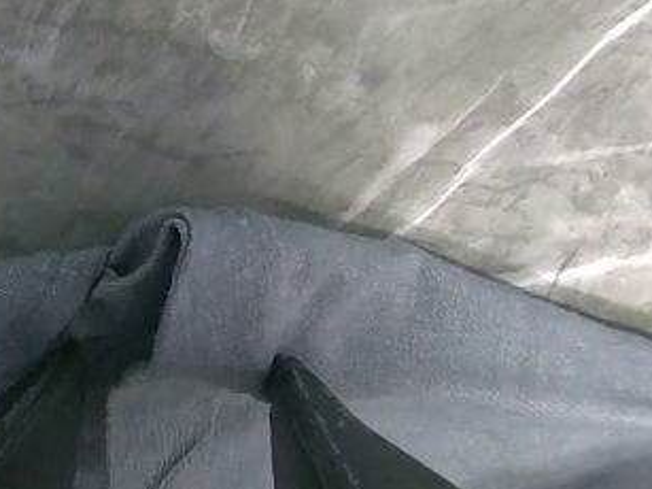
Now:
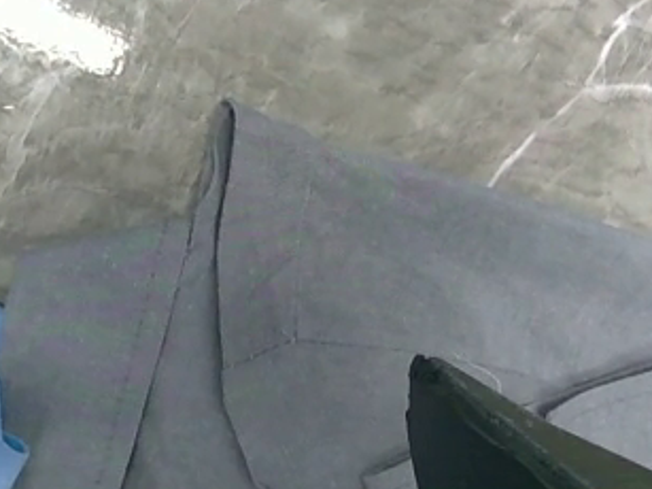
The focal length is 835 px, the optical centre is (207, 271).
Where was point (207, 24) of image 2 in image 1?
out of view
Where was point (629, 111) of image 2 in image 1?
out of view
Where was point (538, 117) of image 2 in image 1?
out of view
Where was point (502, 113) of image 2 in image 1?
out of view
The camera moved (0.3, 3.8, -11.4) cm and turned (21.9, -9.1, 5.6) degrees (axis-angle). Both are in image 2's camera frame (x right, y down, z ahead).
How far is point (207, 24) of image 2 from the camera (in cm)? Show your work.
Match in image 1: out of view, so can't triangulate
Estimated depth ≈ 23.4 cm
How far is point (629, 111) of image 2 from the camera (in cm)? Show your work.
Match in image 1: out of view, so can't triangulate
Estimated depth ≈ 26.2 cm
